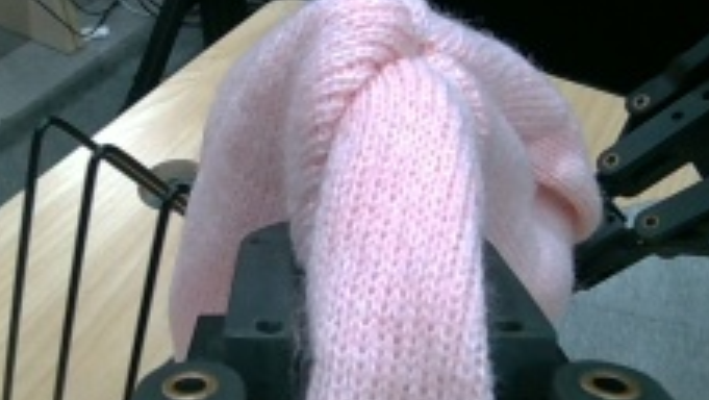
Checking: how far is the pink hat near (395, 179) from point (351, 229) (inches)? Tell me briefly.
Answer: Looks like 0.3 in.
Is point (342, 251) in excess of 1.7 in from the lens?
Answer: Yes.
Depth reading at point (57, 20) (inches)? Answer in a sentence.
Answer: The camera is 59.9 in from point (57, 20).
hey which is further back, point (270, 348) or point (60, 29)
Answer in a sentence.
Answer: Point (60, 29) is deeper.
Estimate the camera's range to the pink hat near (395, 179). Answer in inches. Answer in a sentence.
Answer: I'd estimate 3.4 in.
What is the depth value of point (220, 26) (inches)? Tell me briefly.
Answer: 60.2 in or so.
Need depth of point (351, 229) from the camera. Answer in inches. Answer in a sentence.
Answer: I'd say 3.3 in.
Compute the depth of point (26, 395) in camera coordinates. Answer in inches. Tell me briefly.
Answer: 13.0 in from the camera.
